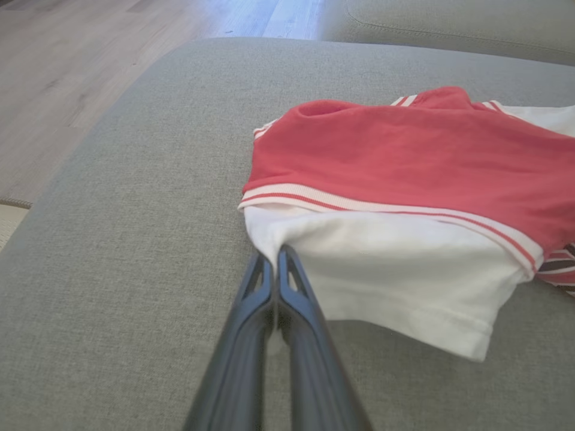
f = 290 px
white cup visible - No.
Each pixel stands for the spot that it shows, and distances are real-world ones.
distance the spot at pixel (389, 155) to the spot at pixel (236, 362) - 16.2 centimetres.
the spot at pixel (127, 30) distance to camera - 127.5 centimetres.
